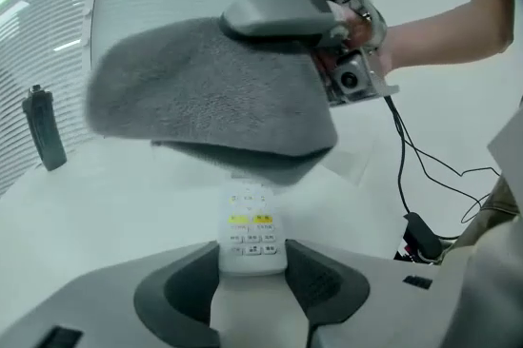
Prompt: How much jaw opening does the remote control require?
Response: Best guess: 4.0 cm.

Prompt: Please determine how far apart the grey cloth seen at (180, 81) and the remote control seen at (251, 230) are.
Response: approx 10.8 cm

Prompt: Find the distance between the remote control and the camera.
Response: Maybe 8.4 cm.

